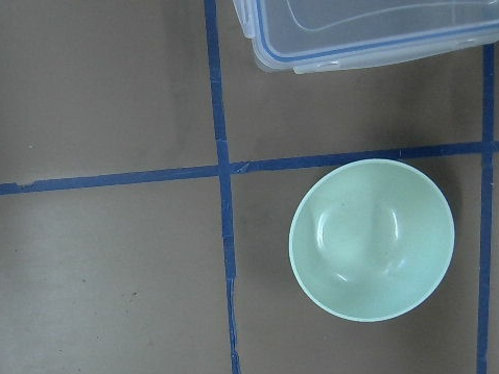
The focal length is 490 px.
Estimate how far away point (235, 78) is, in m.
0.428
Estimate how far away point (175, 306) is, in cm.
46.8
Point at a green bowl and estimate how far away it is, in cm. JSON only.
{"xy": [372, 229], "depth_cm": 44.6}
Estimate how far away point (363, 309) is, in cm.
42.3
